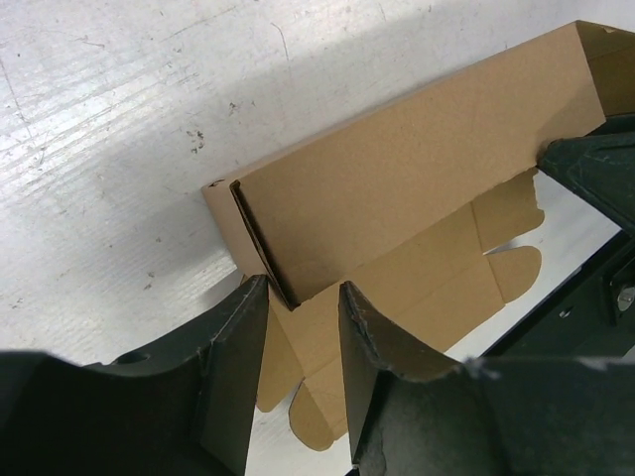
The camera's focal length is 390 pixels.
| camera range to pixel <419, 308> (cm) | 28.8 |
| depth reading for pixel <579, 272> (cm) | 37.9 |
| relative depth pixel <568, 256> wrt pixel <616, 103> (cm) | 16.7 |
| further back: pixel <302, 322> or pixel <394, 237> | pixel <302, 322> |
